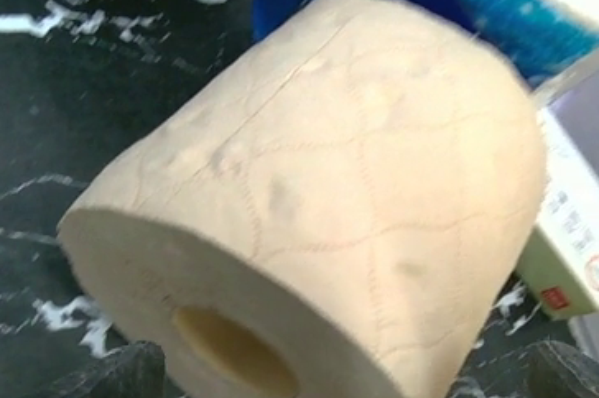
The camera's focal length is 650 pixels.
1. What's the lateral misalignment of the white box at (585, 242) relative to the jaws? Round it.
About 11cm right.
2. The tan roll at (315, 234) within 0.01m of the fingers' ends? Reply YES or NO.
NO
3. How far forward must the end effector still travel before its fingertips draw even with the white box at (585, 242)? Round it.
It's 13cm.
